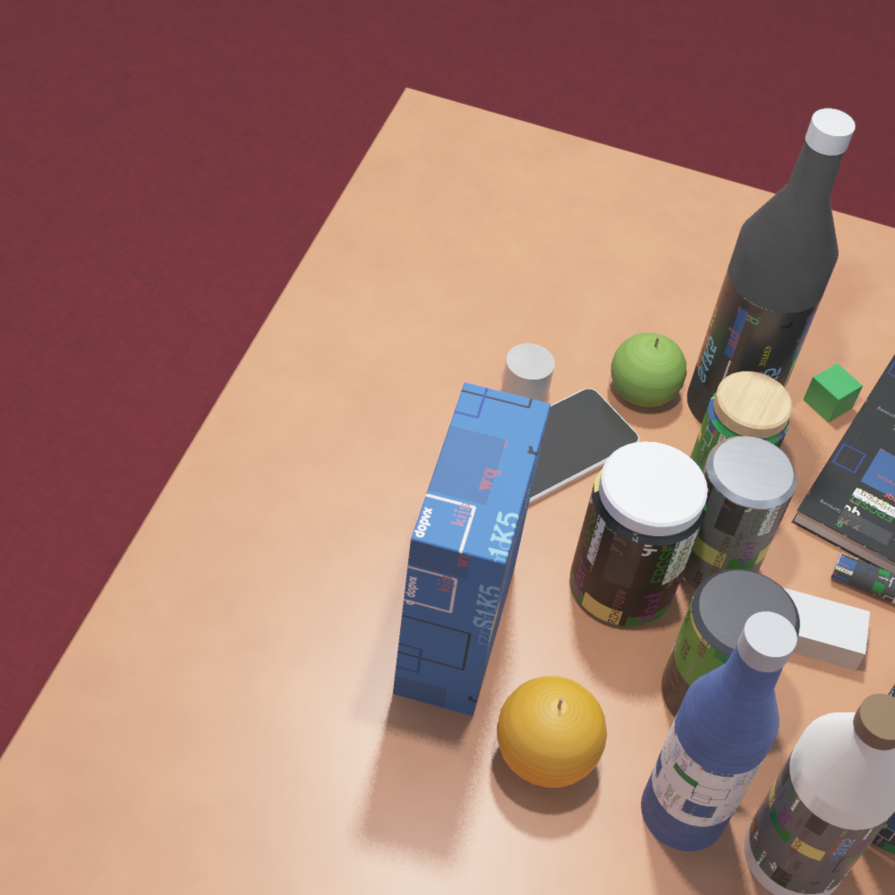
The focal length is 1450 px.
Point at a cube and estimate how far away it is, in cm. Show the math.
Pixel: (832, 392)
Edges: (815, 411), (850, 373)
Size in pixels = √((850 - 815)² + (411 - 373)²) = 52 px
Physical size ≈ 4.3 cm
Distance from the camera = focal length · physical size / size in pixels = 1450 · 4.3 / 52 = 119.9 cm
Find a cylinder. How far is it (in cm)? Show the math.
Pixel: (528, 371)
Edges: (504, 365), (552, 375)
Size in pixels = √((552 - 504)² + (375 - 365)²) = 49 px
Physical size ≈ 4.0 cm
Distance from the camera = focal length · physical size / size in pixels = 1450 · 4.0 / 49 = 118.4 cm
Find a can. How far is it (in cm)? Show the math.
Pixel: (740, 507)
Edges: (706, 509), (780, 523)
Size in pixels = √((780 - 706)² + (523 - 509)²) = 75 px
Physical size ≈ 5.4 cm
Distance from the camera = focal length · physical size / size in pixels = 1450 · 5.4 / 75 = 104.4 cm
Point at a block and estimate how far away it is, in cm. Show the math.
Pixel: (831, 630)
Edges: (814, 658), (830, 601)
Size in pixels = √((830 - 814)² + (658 - 601)²) = 59 px
Physical size ≈ 4.5 cm
Distance from the camera = focal length · physical size / size in pixels = 1450 · 4.5 / 59 = 110.6 cm
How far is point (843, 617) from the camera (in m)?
1.085
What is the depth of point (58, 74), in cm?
266.8
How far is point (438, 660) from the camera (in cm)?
98.7
